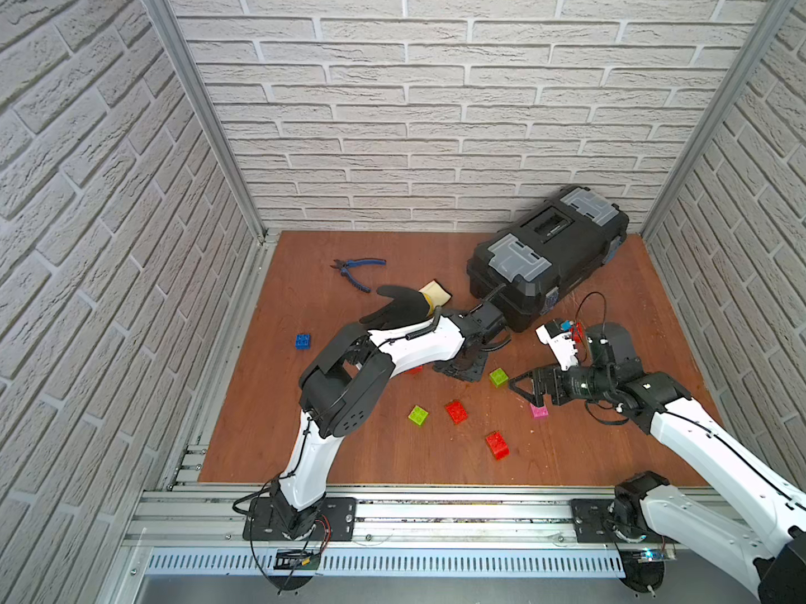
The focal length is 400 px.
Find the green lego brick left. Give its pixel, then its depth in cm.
(417, 415), 86.9 cm
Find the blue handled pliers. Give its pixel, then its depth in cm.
(344, 267), 112.5 cm
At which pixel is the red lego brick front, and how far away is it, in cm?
(499, 447), 83.2 cm
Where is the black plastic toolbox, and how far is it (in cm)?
(515, 275), 90.5 cm
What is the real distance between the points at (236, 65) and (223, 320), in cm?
62.6
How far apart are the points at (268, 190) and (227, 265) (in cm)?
24.1
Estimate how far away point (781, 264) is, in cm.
78.2
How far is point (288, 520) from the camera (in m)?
0.637
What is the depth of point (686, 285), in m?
1.083
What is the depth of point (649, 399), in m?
0.567
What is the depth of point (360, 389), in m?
0.511
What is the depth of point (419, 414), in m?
0.868
